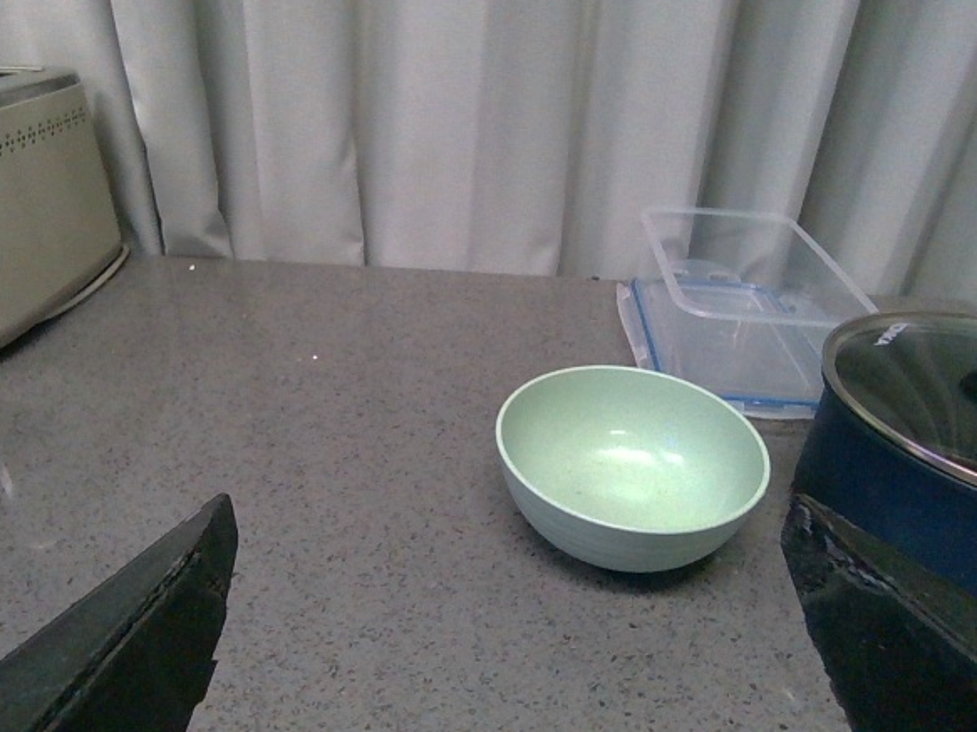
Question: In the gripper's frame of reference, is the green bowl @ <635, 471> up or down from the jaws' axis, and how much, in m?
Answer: Move the gripper 0.184m down.

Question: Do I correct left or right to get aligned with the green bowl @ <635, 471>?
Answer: Right, I think.

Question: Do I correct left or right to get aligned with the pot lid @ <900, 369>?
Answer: Right, I think.

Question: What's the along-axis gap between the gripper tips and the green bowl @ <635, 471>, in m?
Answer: 0.234m.

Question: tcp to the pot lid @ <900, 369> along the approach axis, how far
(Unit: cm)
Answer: The pot lid @ <900, 369>: 23.7cm.

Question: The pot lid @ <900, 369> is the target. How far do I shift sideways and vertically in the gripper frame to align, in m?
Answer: Move 0.243m right and 0.115m down.

